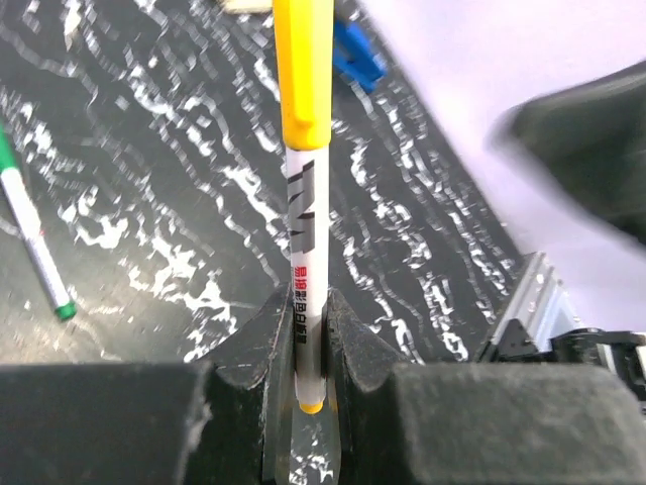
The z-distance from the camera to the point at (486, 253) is 0.581 metres.
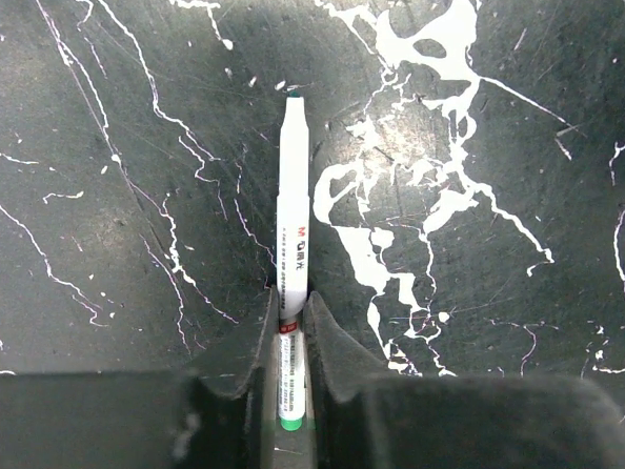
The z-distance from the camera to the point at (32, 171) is 0.122 metres.
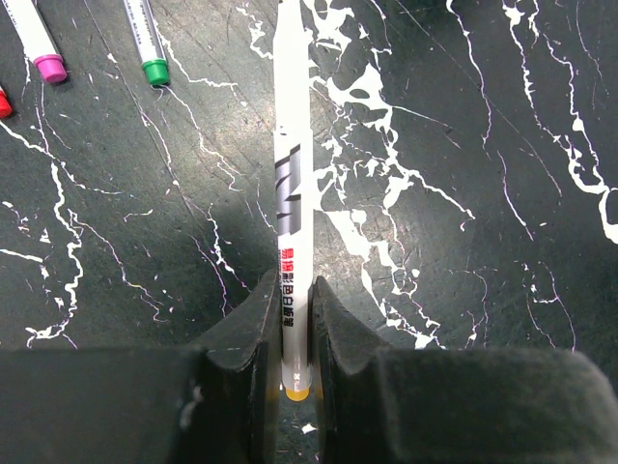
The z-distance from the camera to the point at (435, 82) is 0.189 metres.
